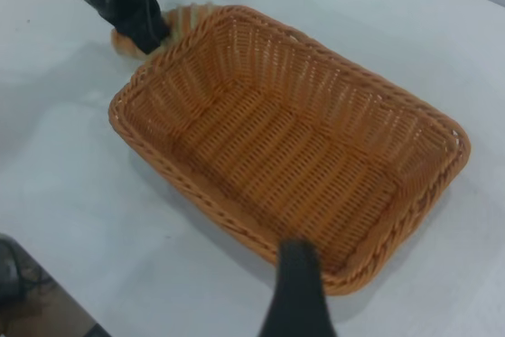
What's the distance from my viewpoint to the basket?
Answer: approximately 57.9 centimeters
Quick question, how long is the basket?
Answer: approximately 29.5 centimeters
